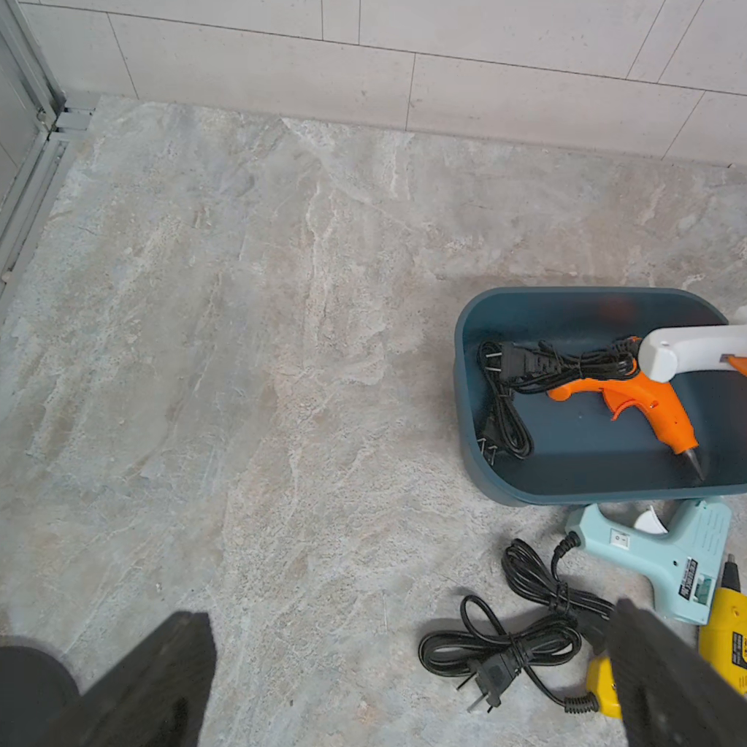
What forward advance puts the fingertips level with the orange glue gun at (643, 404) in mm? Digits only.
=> 294
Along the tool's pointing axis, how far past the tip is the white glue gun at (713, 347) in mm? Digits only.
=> 215
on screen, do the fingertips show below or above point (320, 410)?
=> below
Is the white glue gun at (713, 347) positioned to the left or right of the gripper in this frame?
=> right
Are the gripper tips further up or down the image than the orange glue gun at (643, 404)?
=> down
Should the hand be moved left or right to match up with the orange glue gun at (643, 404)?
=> right
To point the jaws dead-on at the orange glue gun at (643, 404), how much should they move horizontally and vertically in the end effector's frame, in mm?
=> 198 right and 143 down
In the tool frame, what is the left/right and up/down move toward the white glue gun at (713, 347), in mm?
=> 190 right and 52 down
